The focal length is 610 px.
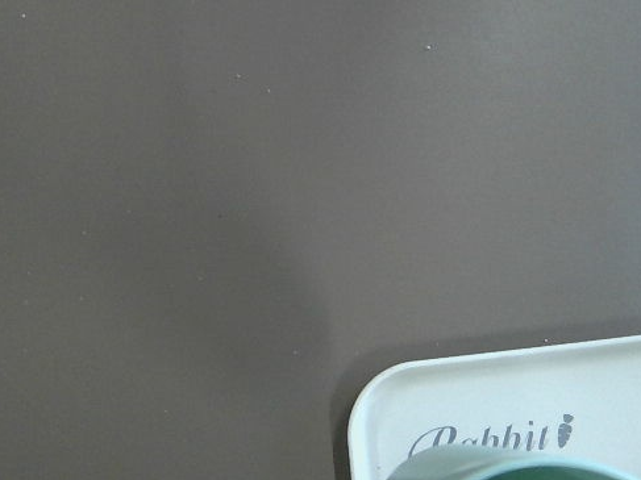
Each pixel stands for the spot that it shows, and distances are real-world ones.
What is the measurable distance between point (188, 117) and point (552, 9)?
203 mm

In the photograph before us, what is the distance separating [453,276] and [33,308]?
207 mm

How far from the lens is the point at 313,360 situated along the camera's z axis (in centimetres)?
30.4

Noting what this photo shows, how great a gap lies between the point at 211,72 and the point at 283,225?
3.38 inches

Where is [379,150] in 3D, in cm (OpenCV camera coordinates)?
(3.1, -4.6, 31.7)

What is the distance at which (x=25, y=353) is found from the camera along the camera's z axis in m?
0.294

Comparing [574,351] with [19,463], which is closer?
[19,463]

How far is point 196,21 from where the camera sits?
316 millimetres

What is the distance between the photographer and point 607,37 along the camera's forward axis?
0.333 m

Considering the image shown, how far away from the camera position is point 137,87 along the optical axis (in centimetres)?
31.1

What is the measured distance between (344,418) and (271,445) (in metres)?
0.038

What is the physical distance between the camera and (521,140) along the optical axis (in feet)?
1.060

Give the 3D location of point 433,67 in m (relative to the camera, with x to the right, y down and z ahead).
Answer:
(0.060, -0.091, 0.323)

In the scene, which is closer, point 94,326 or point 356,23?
point 94,326

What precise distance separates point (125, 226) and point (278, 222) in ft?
0.245

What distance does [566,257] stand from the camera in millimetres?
319

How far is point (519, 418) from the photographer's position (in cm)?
30.6

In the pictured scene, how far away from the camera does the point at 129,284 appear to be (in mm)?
301

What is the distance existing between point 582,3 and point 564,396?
0.211 meters

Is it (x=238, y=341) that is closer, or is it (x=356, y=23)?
(x=238, y=341)

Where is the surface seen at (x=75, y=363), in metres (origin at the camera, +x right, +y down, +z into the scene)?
(-0.118, 0.060, 0.295)
